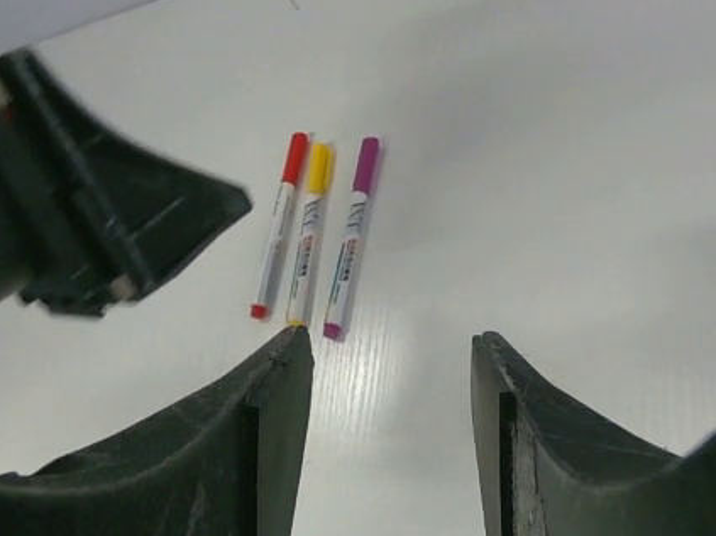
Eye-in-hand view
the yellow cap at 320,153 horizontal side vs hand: Left.
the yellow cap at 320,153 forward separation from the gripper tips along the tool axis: 0.279 metres.
